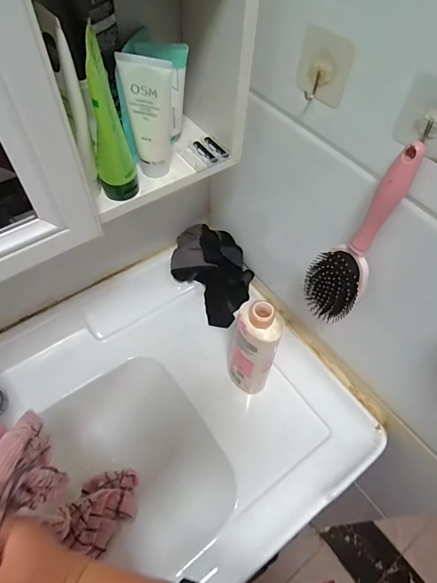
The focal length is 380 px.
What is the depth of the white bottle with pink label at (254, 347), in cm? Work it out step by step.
Edge pixels: (266, 300), (241, 390)
True size: about 13.2 cm
Size in the image = sqrt((266 - 241)^2 + (390 - 300)^2) = 93 px
Distance = focal length * true size / size in the image = 380 * 13.2 / 93 = 53.9 cm
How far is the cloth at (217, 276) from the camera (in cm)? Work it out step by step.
Edge pixels: (181, 232), (239, 309)
True size: about 16.8 cm
Size in the image = sqrt((239 - 181)^2 + (309 - 232)^2) = 96 px
Distance = focal length * true size / size in the image = 380 * 16.8 / 96 = 66.5 cm
